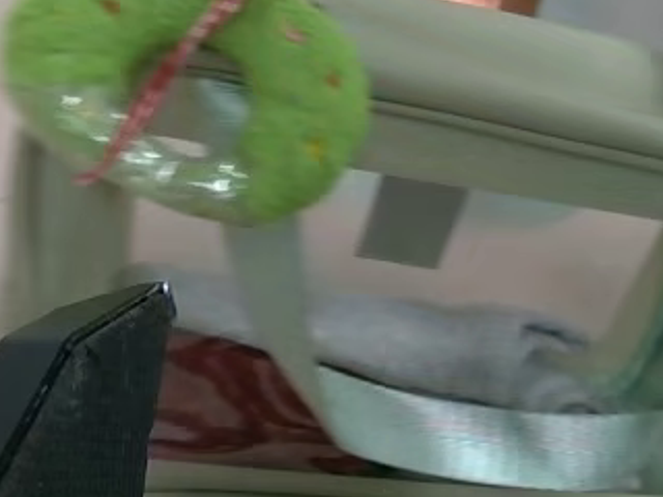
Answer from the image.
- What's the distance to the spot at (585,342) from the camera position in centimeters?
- It's 30.3 cm away.
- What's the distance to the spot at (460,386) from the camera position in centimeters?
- It's 28.1 cm away.
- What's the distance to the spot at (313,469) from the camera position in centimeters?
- It's 25.7 cm away.
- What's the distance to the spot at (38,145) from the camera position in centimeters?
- It's 20.0 cm away.
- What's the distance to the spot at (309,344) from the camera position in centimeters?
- It's 21.6 cm away.
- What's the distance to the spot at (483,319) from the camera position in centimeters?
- It's 30.2 cm away.
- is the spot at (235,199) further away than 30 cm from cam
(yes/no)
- no
